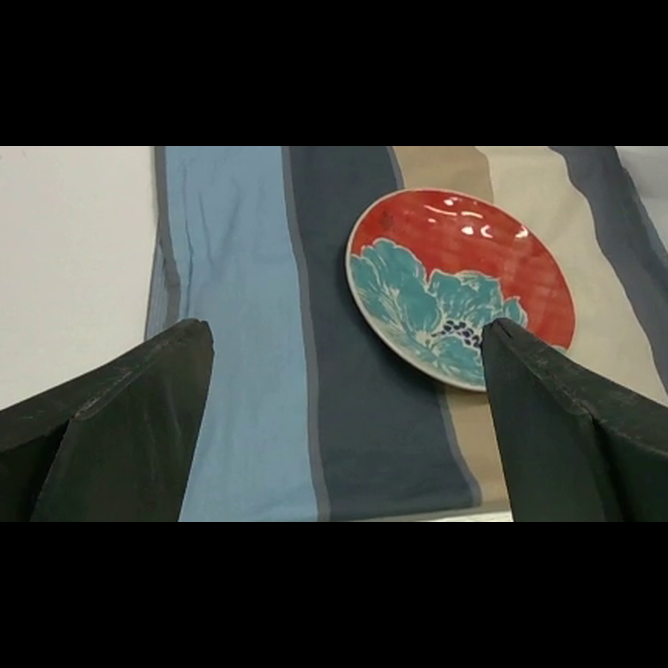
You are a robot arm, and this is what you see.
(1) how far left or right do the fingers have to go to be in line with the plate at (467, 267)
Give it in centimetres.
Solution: 9.7 cm to the right
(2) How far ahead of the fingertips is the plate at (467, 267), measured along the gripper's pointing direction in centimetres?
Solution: 27.0 cm
